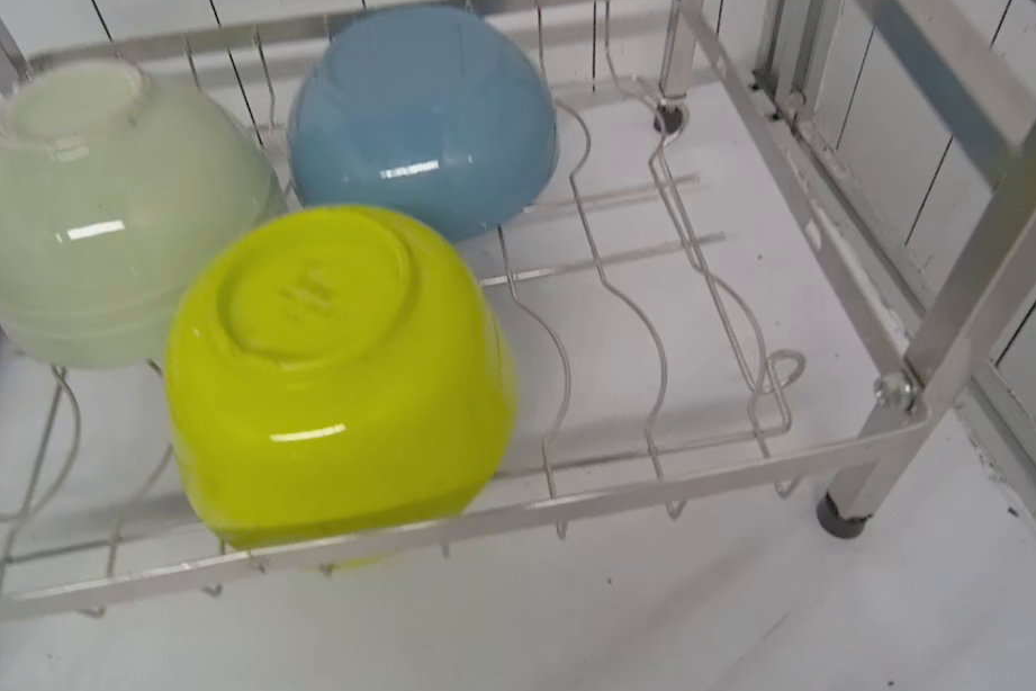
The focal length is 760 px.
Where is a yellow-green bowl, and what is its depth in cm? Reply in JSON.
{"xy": [334, 374], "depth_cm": 19.4}
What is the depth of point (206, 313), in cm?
20.6
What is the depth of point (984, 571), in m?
0.252
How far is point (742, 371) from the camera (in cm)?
30.3
